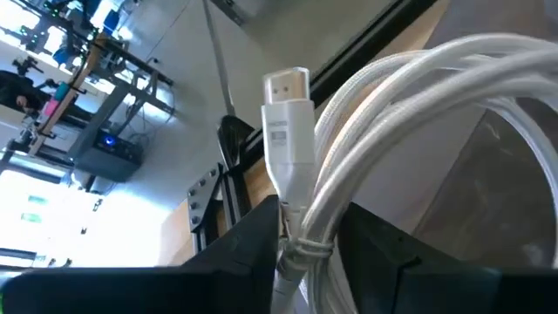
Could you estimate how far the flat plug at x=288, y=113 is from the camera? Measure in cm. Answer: 8.9 centimetres
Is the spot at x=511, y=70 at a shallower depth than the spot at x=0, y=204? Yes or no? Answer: yes
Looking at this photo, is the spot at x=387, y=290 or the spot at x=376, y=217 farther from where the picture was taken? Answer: the spot at x=376, y=217
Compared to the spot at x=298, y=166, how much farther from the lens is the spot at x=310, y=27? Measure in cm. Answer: 180.7 centimetres
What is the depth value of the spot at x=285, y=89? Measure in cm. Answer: 9.0 centimetres
